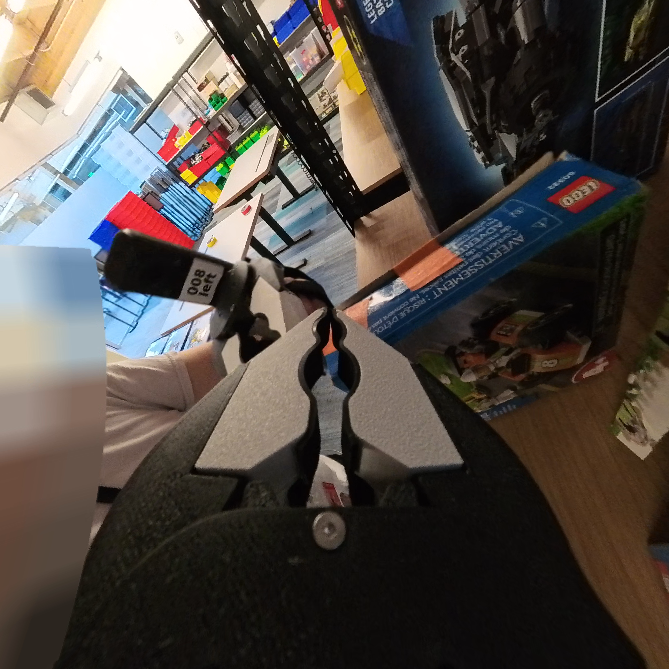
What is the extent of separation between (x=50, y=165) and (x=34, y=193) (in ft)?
2.377

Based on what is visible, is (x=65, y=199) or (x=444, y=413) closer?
(x=444, y=413)

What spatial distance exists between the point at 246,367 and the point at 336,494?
1.724 feet

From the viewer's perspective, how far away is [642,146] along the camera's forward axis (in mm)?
231

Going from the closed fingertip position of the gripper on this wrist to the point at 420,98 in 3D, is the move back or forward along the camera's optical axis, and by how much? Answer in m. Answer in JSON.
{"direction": "forward", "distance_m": 0.028}

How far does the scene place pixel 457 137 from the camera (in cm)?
20.0

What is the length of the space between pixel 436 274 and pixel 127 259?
203mm

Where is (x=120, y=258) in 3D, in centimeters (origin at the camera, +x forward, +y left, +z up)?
(19.3, 14.7, 5.2)

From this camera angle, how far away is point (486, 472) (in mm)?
63

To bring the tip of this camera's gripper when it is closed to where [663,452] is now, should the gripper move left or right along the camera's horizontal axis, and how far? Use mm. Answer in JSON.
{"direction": "right", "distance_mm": 202}

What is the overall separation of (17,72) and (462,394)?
25.665 feet

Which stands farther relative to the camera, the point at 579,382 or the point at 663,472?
the point at 579,382

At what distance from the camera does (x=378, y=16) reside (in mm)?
152

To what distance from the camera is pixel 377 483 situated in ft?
0.239

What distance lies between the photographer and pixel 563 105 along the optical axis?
7.72 inches

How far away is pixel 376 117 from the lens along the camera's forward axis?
2.157ft

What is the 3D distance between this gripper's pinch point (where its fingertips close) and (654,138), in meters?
0.310

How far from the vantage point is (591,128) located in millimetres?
212

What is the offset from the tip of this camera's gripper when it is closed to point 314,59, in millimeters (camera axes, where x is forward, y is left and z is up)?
(4022, 302, 4073)

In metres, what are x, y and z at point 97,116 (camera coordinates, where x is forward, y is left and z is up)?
(4.854, 4.101, 3.775)

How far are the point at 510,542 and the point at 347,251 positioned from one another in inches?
104.14

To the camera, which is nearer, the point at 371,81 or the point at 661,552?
the point at 661,552

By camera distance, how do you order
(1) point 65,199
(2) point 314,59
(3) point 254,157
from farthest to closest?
(1) point 65,199, (2) point 314,59, (3) point 254,157

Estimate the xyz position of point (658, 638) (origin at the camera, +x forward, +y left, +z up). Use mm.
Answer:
(142, -164, -154)

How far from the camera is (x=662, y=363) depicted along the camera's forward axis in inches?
4.22

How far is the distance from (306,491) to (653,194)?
435 mm

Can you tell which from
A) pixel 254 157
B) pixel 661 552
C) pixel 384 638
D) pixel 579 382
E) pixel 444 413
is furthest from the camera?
pixel 254 157
